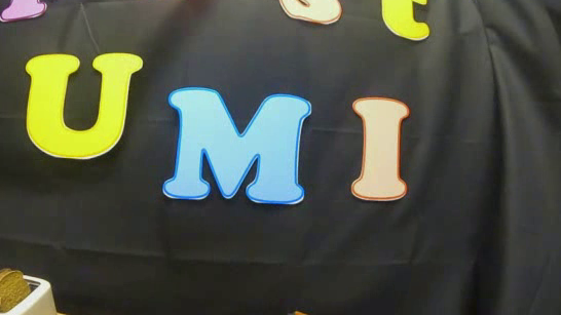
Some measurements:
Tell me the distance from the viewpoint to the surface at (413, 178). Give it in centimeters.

93.6

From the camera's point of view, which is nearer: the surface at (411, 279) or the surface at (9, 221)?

surface at (9, 221)

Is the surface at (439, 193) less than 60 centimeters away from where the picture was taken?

no

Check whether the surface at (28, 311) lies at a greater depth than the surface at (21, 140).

no

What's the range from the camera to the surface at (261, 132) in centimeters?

85.8

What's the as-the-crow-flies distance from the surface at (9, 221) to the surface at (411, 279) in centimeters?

121.6

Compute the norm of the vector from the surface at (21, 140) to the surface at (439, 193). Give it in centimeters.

123.7

